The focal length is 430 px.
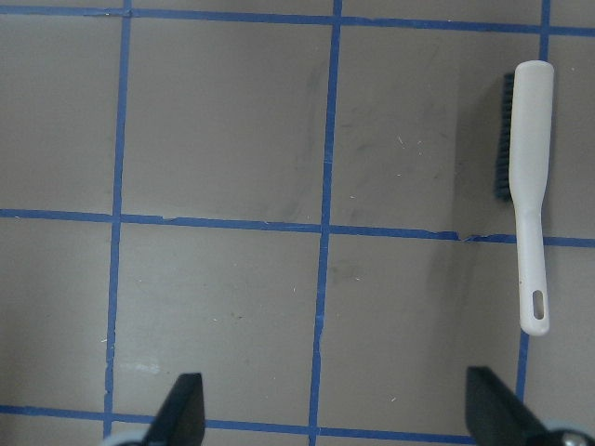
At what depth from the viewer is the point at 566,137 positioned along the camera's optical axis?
486 mm

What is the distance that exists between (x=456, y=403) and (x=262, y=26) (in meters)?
0.488

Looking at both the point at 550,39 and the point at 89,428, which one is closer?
the point at 550,39

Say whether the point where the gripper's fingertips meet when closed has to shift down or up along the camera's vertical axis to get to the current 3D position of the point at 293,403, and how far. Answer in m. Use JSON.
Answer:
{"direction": "down", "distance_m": 0.152}

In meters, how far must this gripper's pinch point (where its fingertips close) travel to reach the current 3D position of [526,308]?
0.325

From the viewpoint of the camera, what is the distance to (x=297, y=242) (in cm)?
49.9

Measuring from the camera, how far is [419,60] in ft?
1.599

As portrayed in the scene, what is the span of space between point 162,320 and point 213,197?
156mm

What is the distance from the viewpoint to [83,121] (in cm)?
50.1

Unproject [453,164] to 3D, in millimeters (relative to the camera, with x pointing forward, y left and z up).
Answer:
(491, -176, 68)

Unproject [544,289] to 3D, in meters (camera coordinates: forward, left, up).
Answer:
(0.415, -0.237, -0.063)

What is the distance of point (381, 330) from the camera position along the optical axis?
1.639 ft

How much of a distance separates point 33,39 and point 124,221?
0.777 ft

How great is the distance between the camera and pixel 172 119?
49.8 cm

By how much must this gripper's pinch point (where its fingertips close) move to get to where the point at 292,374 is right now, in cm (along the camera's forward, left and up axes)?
(34.4, 2.0, -11.8)

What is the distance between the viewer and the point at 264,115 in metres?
0.495

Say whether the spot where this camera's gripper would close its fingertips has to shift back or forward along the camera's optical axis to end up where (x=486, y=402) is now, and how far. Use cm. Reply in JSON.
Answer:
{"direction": "back", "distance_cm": 3.2}

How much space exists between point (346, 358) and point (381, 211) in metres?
0.175

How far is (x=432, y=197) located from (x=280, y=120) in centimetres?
19.5

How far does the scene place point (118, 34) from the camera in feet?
1.628

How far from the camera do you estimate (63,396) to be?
1.684 feet

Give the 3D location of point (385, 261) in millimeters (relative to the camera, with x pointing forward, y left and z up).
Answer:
(497, -100, -43)

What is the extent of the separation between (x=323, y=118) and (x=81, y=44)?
293 millimetres
